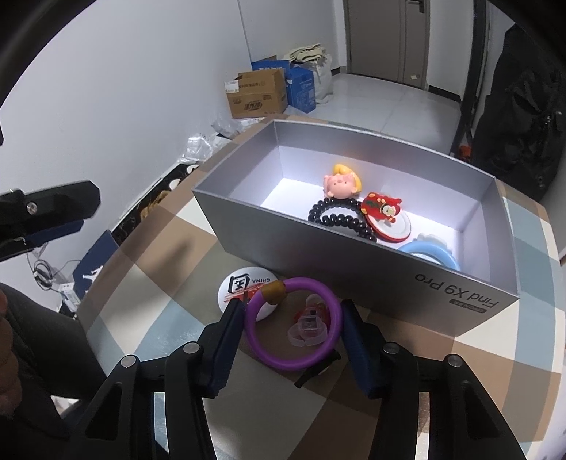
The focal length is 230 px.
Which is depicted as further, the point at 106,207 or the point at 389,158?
the point at 106,207

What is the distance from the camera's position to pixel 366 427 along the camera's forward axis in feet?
0.264

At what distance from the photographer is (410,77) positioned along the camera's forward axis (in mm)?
1617

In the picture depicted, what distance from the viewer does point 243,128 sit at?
0.988 metres

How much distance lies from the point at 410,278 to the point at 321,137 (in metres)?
0.126

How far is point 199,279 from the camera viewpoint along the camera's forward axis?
0.158m

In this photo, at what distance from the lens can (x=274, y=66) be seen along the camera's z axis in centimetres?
101.4

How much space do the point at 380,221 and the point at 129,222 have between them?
0.972 meters

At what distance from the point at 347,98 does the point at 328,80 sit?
236 millimetres

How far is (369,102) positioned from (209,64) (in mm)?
1104

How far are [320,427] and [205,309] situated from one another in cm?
10.6

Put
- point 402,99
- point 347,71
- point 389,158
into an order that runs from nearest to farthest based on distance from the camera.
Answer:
point 389,158, point 402,99, point 347,71

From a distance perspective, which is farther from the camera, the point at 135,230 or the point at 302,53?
the point at 302,53

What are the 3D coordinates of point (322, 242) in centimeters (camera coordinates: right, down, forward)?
(1.8, 0.5, 10.0)

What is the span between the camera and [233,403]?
100 millimetres

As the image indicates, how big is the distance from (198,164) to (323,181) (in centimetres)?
94.5

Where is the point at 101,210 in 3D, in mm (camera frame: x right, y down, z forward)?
(-759, -97, 712)

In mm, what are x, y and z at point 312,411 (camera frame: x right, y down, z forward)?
(15, 98, 93)

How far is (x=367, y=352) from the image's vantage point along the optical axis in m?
0.069

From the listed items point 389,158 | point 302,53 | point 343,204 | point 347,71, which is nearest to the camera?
point 389,158

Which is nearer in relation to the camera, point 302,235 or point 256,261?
point 302,235

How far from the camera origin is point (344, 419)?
0.086 meters

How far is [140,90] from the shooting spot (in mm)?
649
